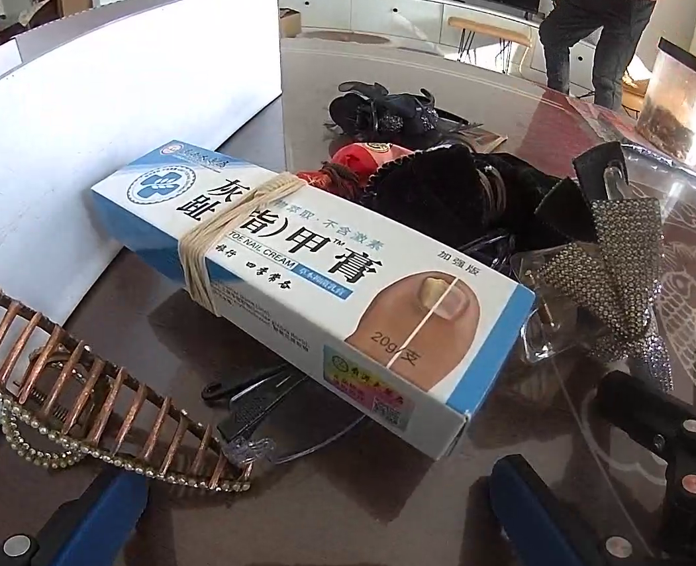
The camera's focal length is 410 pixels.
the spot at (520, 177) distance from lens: 6.5 inches
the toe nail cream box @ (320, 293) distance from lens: 3.5 inches
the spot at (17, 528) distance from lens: 3.2 inches
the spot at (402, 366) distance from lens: 3.0 inches
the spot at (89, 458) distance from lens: 4.1 inches
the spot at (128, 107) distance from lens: 5.9 inches
